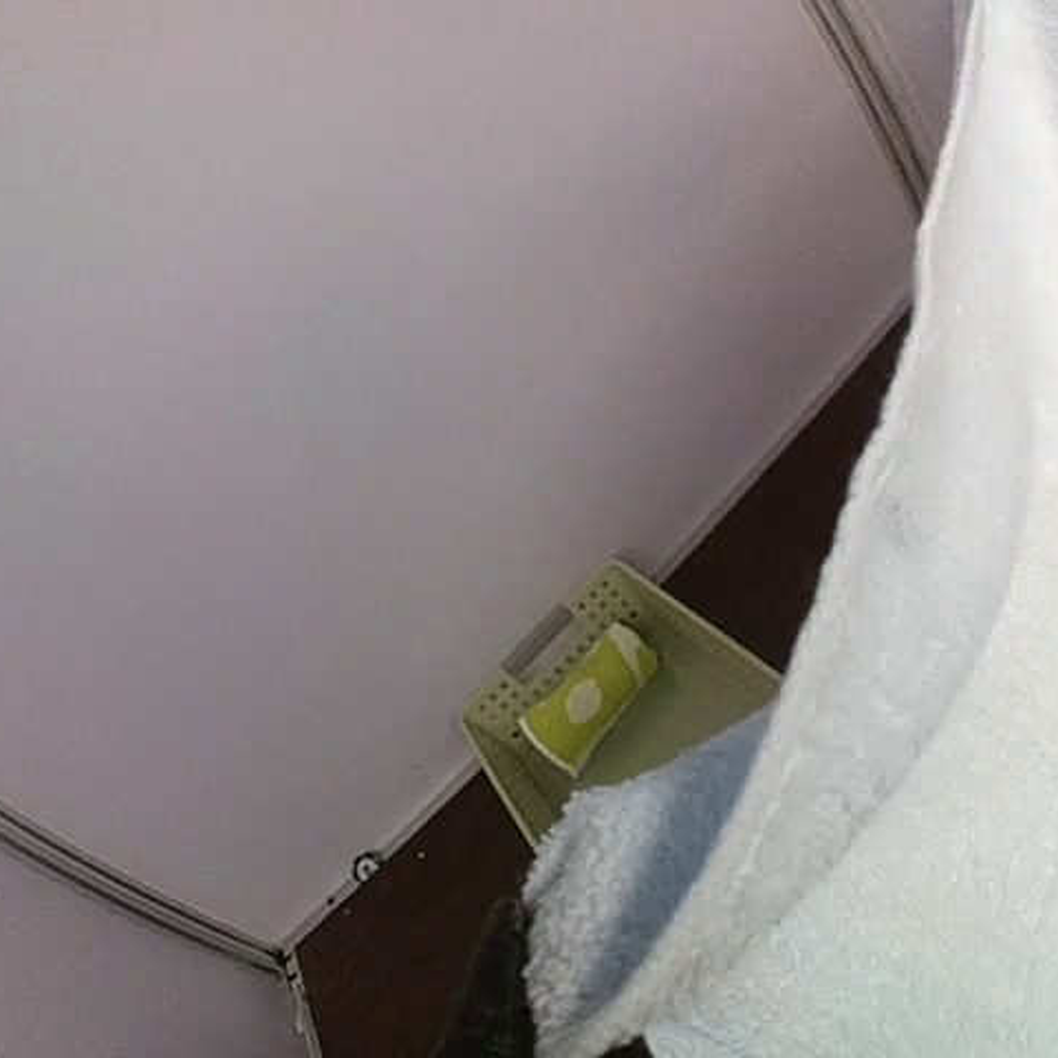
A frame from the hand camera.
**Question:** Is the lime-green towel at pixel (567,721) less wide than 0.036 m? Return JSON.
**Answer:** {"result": false}

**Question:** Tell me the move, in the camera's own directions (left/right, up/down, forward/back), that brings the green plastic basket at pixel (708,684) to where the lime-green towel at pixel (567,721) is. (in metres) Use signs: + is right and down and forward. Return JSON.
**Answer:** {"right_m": -0.119, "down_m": 0.034, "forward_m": 0.017}

